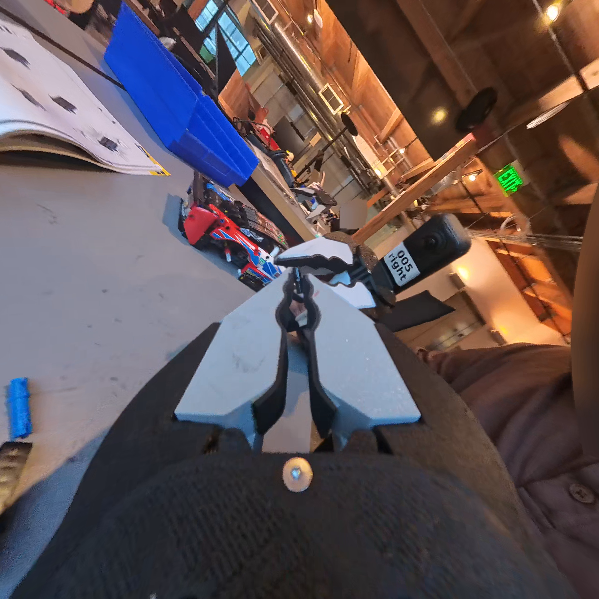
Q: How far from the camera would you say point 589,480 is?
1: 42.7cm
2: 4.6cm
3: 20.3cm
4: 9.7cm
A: 3
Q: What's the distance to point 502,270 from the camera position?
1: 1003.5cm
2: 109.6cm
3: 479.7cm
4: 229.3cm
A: 3
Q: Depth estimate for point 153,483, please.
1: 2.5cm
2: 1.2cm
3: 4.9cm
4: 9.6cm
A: 3
